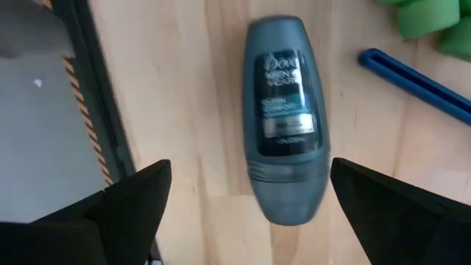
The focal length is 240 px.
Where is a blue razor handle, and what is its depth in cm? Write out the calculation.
Location: (412, 84)
Edges: (412, 94), (422, 75)
Size in pixels = √((422 - 412)² + (94 - 75)²) = 21 px
True size ≈ 1.1 cm
Depth = focal length × true size / size in pixels = 240 × 1.1 / 21 = 12.6 cm
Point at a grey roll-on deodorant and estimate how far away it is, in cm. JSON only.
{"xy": [284, 117], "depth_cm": 11.5}
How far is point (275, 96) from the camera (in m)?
0.115
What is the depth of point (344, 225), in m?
0.173
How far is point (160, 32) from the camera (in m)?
0.144
